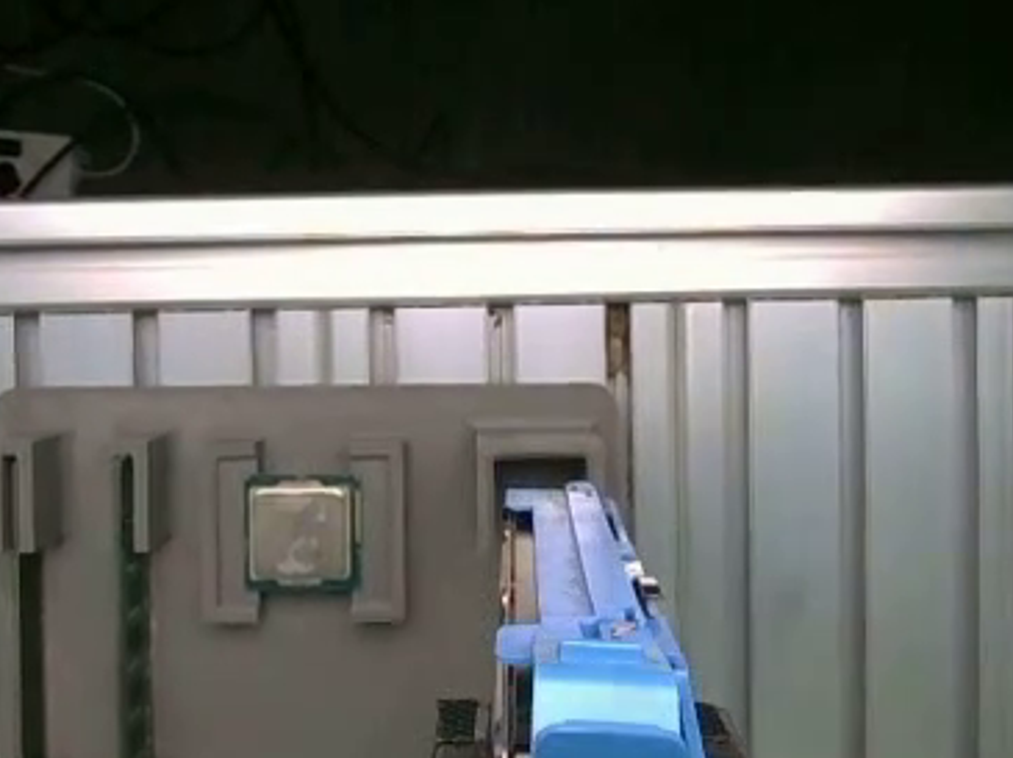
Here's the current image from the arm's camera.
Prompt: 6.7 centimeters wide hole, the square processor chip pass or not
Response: yes

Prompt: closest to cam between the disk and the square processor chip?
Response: the disk

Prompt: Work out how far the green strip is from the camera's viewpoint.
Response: 35.3 centimeters

